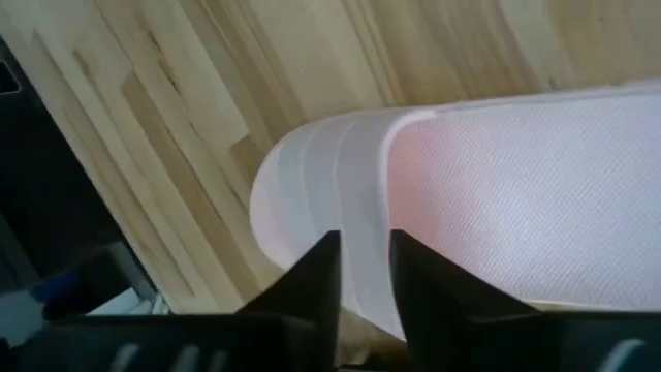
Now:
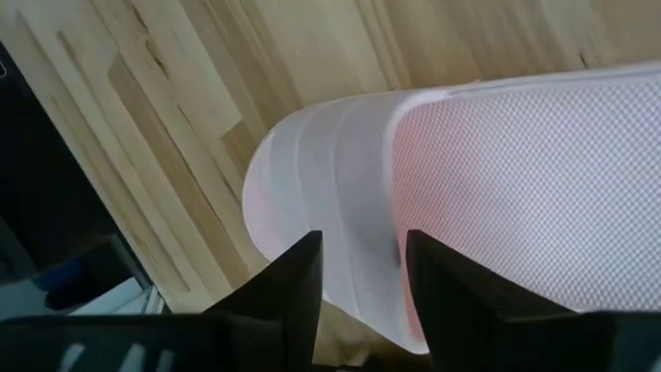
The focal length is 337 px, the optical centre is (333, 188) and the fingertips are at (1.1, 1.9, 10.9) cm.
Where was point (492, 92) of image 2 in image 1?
[474, 110]
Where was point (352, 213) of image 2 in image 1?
[354, 218]
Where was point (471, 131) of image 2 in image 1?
[457, 144]
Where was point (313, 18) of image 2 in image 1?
[315, 41]
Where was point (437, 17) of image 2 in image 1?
[426, 42]
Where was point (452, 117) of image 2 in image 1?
[440, 133]
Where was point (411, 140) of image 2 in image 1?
[404, 153]
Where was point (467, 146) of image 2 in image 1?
[454, 157]
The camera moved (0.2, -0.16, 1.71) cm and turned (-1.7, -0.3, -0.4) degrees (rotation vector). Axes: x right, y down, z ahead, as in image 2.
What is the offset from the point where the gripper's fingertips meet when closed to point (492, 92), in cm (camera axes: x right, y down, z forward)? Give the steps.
In image 1: (474, 110)
Lens distortion: small
Without the rotation = (474, 110) rotated by (1.7, 0.3, 0.4) degrees = (478, 100)
Parallax in x = 478 - 492 = -14 px
Pixels from centre = 478 - 333 = 145 px
Depth = (focal length * move right - pixels from centre * move ahead) / parallax = (337 * 0.2 - 145 * 1.71) / (-14) = (67.4 - 247.95) / (-14) = -180.55 / (-14) = 12.9 cm
Right of the camera = (x - centre x) * depth / focal length = (492 - 333) * 12.9 / 337 = 6.1 cm
Down from the camera = (y - centre y) * depth / focal length = (92 - 188) * 12.9 / 337 = -3.7 cm
Offset = (right, down, depth) - fingertips = (6.1, -3.7, 12.9) - (1.1, 1.9, 10.9) = (5.0, -5.6, 2.0) cm
Between the fingers? no
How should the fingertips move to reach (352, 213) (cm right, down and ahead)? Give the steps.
In image 1: (354, 218)
Lens distortion: small
Without the rotation = (354, 218) rotated by (1.7, 0.3, 0.4) degrees = (356, 208)
Parallax in y = 208 - 213 = -5 px, too small to triangulate
Depth ≈ 14.1 cm
Right of the camera = (x - centre x) * depth / focal length = (352 - 333) * 14.1 / 337 = 0.8 cm
Down from the camera = (y - centre y) * depth / focal length = (213 - 188) * 14.1 / 337 = 1.0 cm
Offset = (right, down, depth) - fingertips = (0.8, 1.0, 14.1) - (1.1, 1.9, 10.9) = (-0.3, -0.9, 3.2) cm
Between the fingers? no
